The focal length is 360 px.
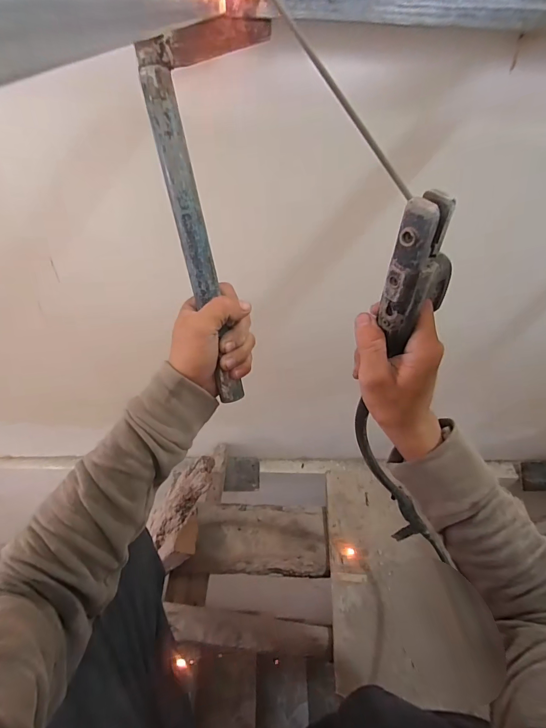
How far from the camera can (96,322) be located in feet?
2.614

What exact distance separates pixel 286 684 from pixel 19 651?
239.4cm

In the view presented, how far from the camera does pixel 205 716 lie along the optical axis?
175.9cm

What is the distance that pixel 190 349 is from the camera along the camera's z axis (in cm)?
32.9

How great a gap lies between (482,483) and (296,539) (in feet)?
1.593

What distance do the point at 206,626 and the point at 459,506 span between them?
520mm

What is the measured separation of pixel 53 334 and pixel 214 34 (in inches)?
24.98

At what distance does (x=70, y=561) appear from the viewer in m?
0.296

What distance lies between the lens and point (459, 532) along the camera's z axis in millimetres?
345

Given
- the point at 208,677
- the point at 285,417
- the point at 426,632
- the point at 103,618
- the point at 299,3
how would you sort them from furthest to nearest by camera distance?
the point at 208,677 → the point at 285,417 → the point at 426,632 → the point at 103,618 → the point at 299,3

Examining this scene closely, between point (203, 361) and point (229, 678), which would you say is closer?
point (203, 361)

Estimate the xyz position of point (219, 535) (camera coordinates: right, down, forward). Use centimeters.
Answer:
(-11.1, 35.1, 71.9)

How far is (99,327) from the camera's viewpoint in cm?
80.2

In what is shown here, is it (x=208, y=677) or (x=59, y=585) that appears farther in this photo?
(x=208, y=677)

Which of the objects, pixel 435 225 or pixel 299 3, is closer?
pixel 435 225

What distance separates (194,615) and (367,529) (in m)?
0.370

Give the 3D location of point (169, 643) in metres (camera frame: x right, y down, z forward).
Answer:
(-0.155, 0.420, 0.522)

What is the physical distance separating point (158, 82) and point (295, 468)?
2.759ft

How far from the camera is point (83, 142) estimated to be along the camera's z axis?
25.86 inches

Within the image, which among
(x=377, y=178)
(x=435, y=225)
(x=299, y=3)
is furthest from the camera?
(x=377, y=178)

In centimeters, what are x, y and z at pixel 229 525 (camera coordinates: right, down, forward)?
(-9.1, 33.5, 73.1)

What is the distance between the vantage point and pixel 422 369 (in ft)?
1.033

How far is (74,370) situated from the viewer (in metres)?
0.779
